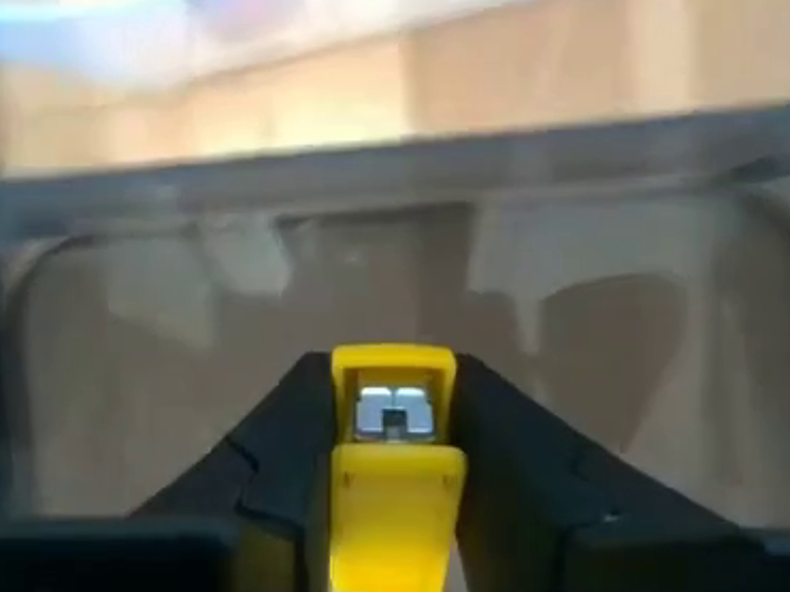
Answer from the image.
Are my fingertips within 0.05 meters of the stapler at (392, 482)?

yep

